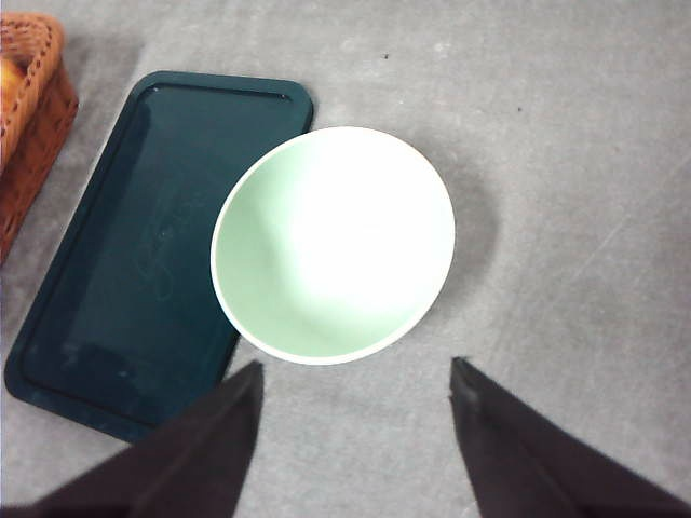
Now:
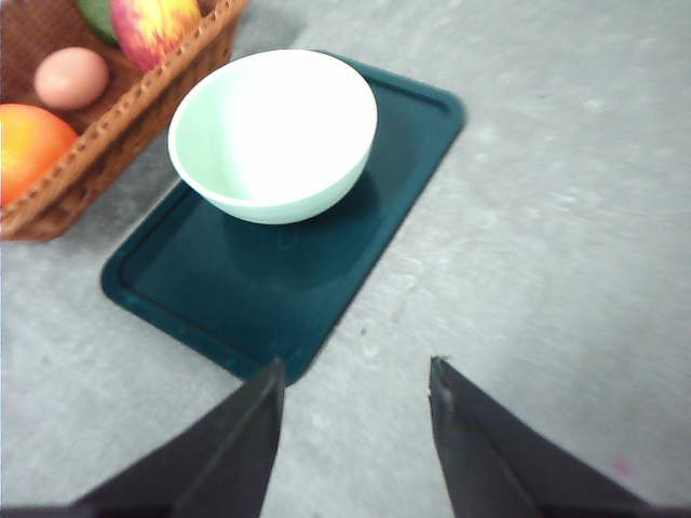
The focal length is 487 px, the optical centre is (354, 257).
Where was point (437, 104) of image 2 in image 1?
[283, 98]
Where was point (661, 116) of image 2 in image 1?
[511, 40]
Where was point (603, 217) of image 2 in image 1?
[463, 177]
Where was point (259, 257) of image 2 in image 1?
[142, 316]
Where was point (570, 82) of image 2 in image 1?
[414, 29]
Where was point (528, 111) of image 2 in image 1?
[376, 77]
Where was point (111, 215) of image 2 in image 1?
[5, 309]
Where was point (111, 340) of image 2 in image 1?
[31, 436]
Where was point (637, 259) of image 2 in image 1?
[503, 214]
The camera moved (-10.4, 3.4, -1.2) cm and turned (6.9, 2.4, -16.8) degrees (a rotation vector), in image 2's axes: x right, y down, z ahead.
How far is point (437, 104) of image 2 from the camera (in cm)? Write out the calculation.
Same point in image 1: (283, 98)
Lens distortion: small
Without the rotation = (283, 98) rotated by (-6.9, -2.4, 16.8) degrees = (304, 143)
Parallax in x = 304 − 437 = -133 px
Pixels from centre = 304 − 354 = -50 px
Depth = (focal length × move right − pixels from centre × move ahead) / parallax = (487 × (-10.4) − (-50) × (-1.2)) / (-133) = (-5064.8 − 60) / (-133) = -5124.8 / (-133) = 38.5 cm
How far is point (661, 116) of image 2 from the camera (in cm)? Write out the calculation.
Same point in image 1: (511, 40)
Lens distortion: small
Without the rotation = (511, 40) rotated by (-6.9, -2.4, 16.8) degrees = (528, 157)
Parallax in x = 528 − 661 = -133 px
Pixels from centre = 528 − 354 = 174 px
Depth = (focal length × move right − pixels from centre × move ahead) / parallax = (487 × (-10.4) − 174 × (-1.2)) / (-133) = (-5064.8 − (-208.8)) / (-133) = -4856 / (-133) = 36.5 cm
